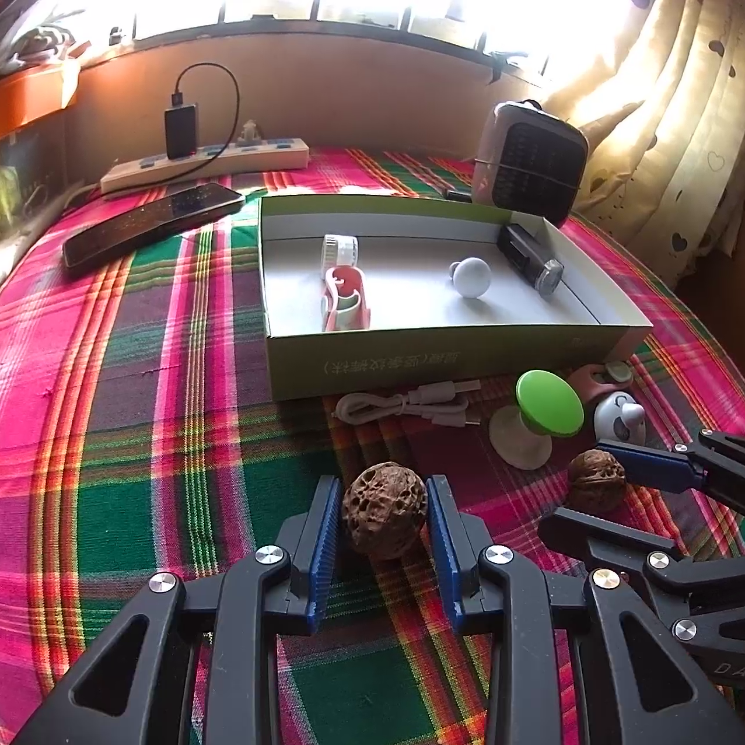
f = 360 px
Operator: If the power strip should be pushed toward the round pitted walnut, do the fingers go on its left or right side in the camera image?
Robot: Left
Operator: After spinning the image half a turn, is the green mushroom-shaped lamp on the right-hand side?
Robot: No
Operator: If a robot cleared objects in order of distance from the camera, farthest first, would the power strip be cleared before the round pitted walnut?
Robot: Yes
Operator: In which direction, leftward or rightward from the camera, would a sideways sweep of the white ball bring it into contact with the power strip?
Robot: Leftward
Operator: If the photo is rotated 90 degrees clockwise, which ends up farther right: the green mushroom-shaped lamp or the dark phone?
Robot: The dark phone
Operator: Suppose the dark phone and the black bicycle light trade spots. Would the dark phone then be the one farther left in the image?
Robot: No
